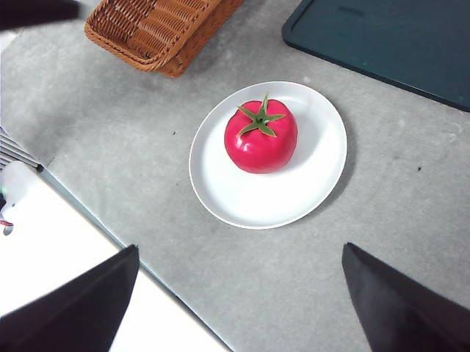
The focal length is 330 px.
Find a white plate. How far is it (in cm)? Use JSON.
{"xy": [248, 201], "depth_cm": 37.8}
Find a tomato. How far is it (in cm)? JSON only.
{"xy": [260, 138], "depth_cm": 33.6}
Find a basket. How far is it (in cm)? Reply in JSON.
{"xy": [158, 36], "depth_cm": 52.7}
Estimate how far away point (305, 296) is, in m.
0.325
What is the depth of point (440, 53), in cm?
36.7
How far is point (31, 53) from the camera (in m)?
0.640
